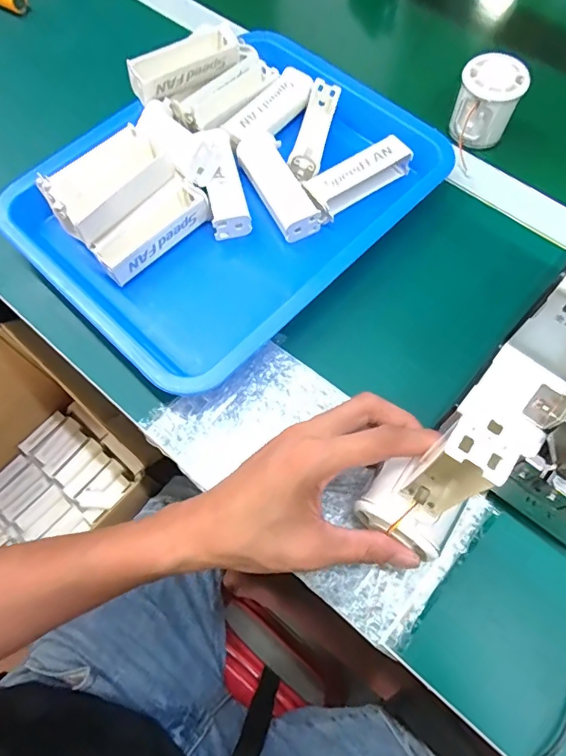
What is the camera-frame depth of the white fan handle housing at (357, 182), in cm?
42.3
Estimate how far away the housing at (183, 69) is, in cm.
43.4
